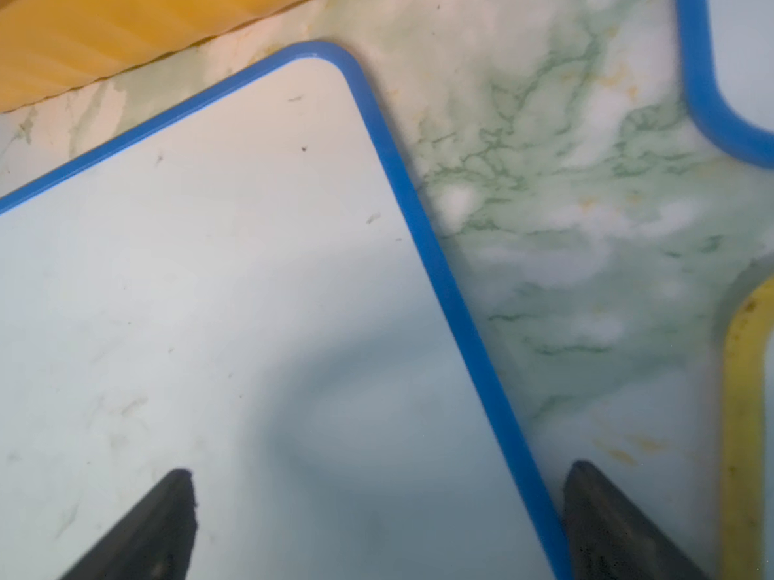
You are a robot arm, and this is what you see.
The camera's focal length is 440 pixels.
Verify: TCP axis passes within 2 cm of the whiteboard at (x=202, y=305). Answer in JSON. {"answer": false}
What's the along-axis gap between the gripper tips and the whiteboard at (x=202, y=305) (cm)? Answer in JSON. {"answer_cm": 6.3}
